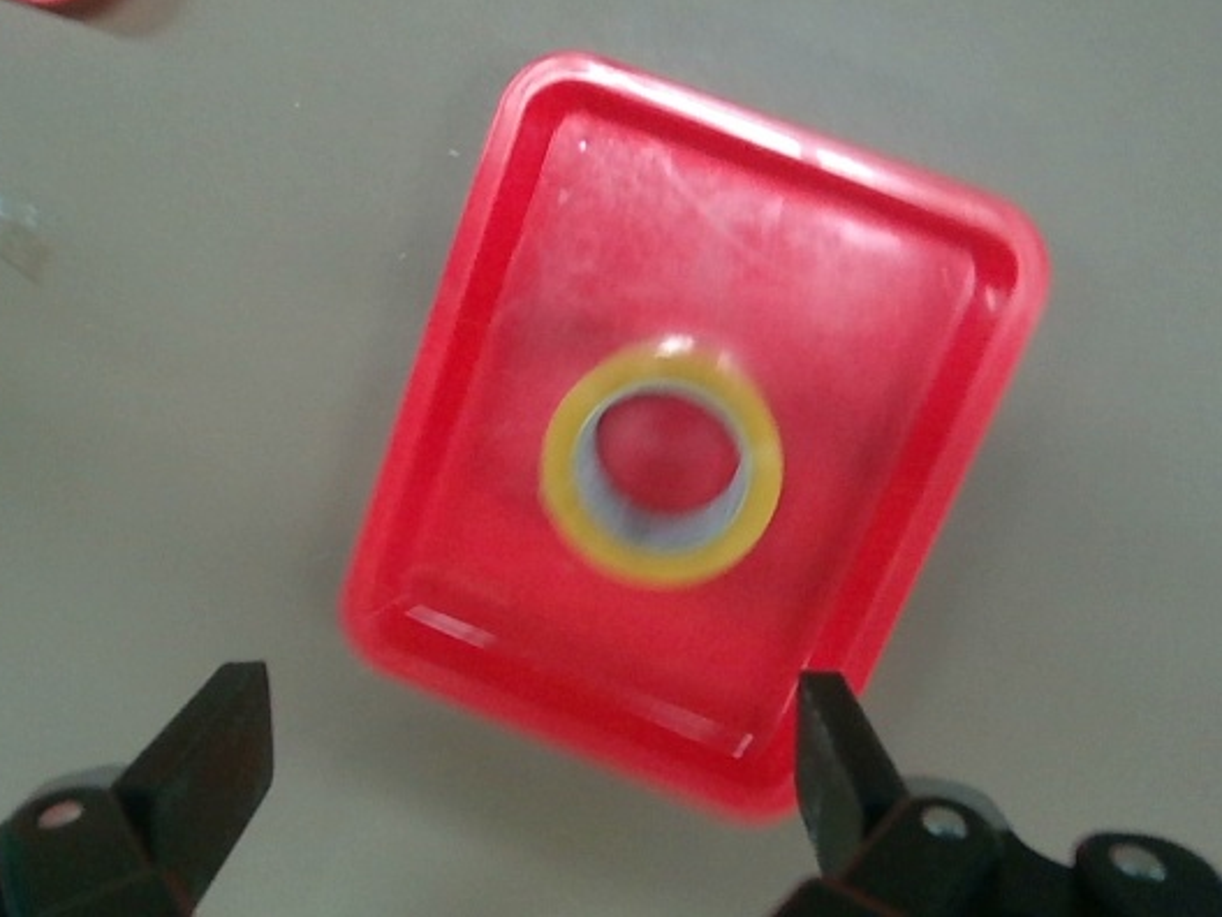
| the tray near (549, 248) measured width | 26cm |
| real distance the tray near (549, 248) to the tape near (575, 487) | 12cm |
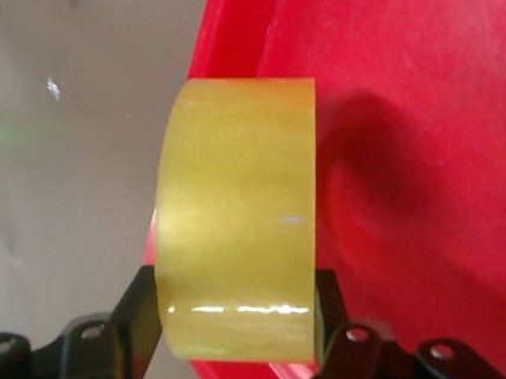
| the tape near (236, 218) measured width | 5cm |
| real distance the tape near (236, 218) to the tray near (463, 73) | 11cm |
